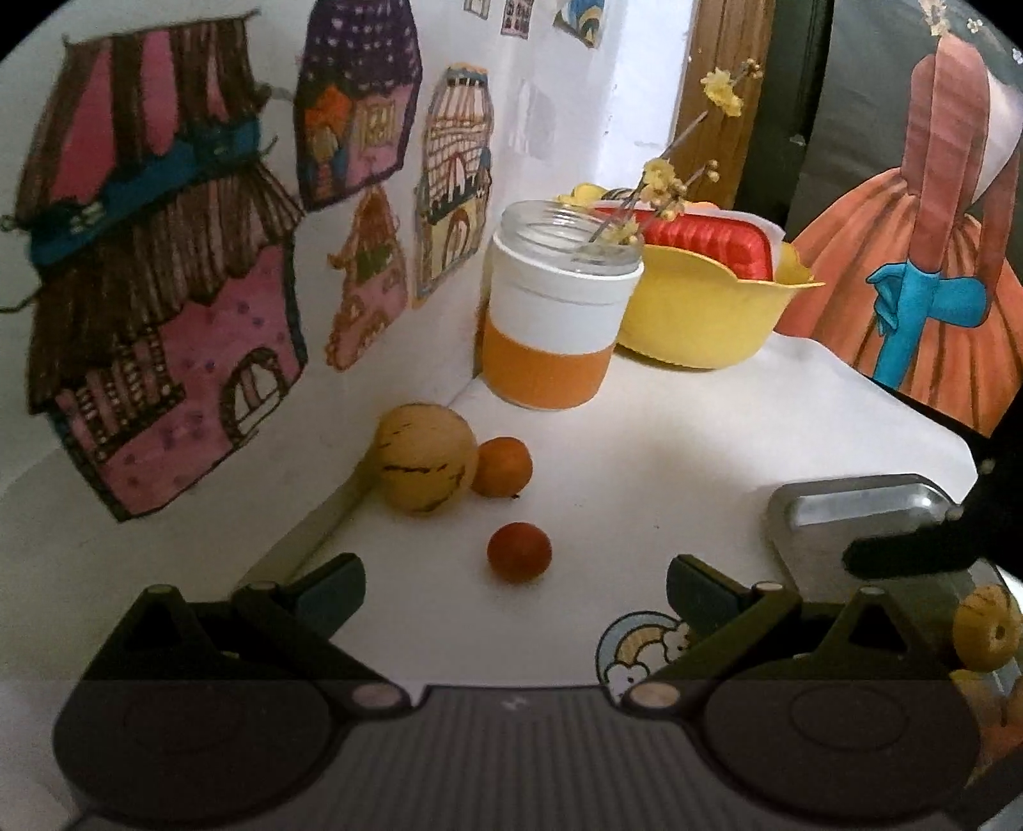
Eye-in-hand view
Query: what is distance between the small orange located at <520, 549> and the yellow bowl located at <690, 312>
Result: 201 mm.
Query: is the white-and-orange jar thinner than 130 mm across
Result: Yes.
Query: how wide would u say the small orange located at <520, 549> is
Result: 26 mm.
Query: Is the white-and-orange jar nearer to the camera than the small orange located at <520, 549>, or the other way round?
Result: The small orange.
